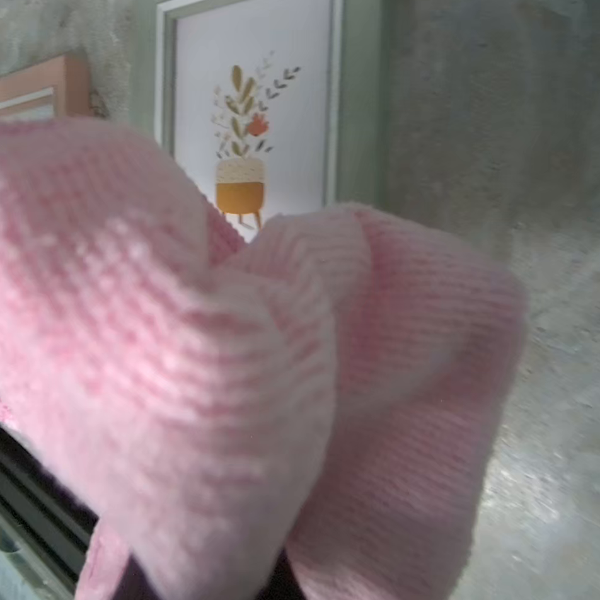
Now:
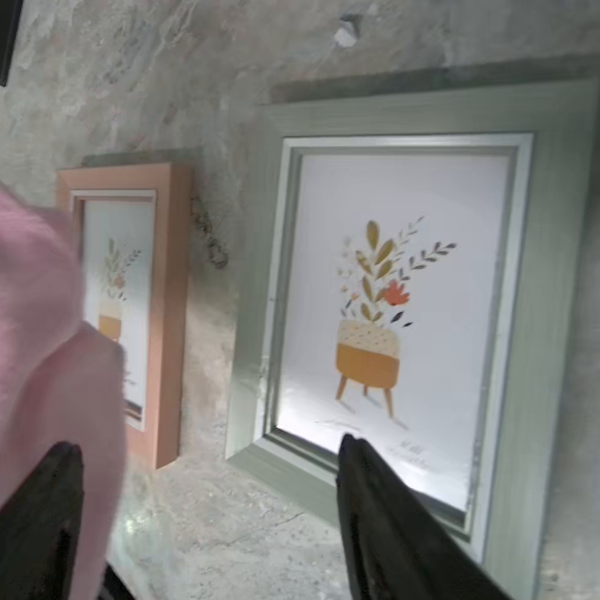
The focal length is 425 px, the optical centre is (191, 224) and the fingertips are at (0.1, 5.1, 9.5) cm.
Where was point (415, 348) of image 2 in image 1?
[275, 168]
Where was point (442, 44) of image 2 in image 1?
out of view
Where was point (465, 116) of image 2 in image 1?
out of view
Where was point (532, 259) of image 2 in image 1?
[350, 57]
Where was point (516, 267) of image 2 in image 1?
[339, 67]
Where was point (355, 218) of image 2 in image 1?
[222, 66]
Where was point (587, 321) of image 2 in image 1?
[399, 109]
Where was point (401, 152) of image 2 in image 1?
out of view
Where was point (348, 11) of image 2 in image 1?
out of view
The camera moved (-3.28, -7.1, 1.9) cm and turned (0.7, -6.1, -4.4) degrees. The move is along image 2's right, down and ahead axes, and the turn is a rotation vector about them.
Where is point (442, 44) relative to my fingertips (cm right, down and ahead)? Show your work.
Match in image 1: out of view, so can't triangulate
Depth by eye: about 18.8 cm
Right of the camera: about 11.1 cm
Down from the camera: about -7.4 cm
Offset = (right, down, depth) - fingertips = (11.1, -7.4, 18.8) - (0.1, 5.1, 9.5) = (11.0, -12.5, 9.3) cm
Would the fingertips close on that exact spot? no
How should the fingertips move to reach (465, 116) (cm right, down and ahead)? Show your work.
Match in image 1: out of view, so can't triangulate
Depth by eye: about 18.1 cm
Right of the camera: about 11.7 cm
Down from the camera: about -4.3 cm
Offset = (right, down, depth) - fingertips = (11.7, -4.3, 18.1) - (0.1, 5.1, 9.5) = (11.6, -9.4, 8.6) cm
Would the fingertips close on that exact spot? no
